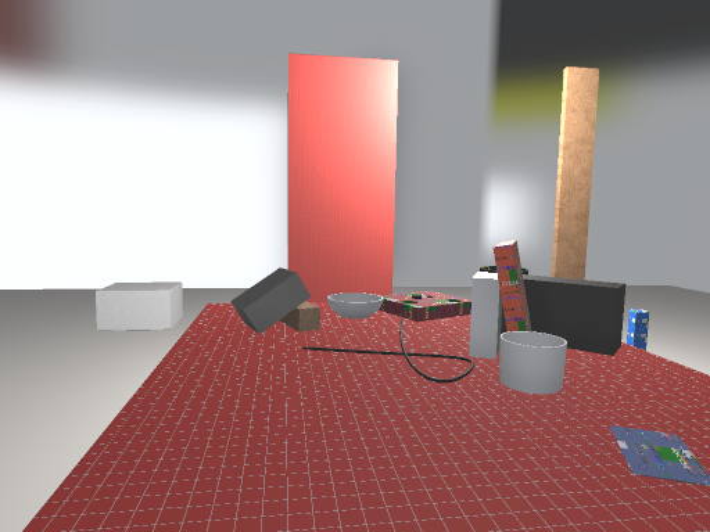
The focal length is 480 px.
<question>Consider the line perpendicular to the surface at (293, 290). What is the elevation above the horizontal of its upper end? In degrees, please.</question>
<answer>0</answer>
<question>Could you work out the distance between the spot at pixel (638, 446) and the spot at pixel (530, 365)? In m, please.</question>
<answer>0.132</answer>
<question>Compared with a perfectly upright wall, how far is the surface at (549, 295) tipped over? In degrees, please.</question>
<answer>0</answer>
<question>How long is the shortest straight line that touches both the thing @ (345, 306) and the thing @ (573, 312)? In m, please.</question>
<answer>0.212</answer>
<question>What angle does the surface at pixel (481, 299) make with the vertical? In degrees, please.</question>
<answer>0</answer>
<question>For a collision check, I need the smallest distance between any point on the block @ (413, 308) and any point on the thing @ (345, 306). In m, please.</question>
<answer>0.021</answer>
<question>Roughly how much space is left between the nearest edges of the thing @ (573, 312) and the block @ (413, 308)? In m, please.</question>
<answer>0.122</answer>
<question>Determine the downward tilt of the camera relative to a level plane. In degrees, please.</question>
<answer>6</answer>
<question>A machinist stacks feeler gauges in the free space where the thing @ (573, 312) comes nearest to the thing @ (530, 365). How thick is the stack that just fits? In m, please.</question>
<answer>0.149</answer>
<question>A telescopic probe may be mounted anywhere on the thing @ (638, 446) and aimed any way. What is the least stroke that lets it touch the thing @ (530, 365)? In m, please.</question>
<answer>0.083</answer>
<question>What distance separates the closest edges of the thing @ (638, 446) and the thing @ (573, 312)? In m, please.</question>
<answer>0.249</answer>
